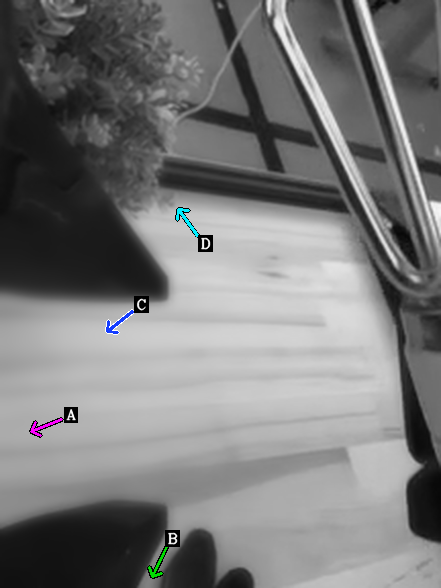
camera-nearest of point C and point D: point C
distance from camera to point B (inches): 15.9
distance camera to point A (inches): 16.4
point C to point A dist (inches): 3.8
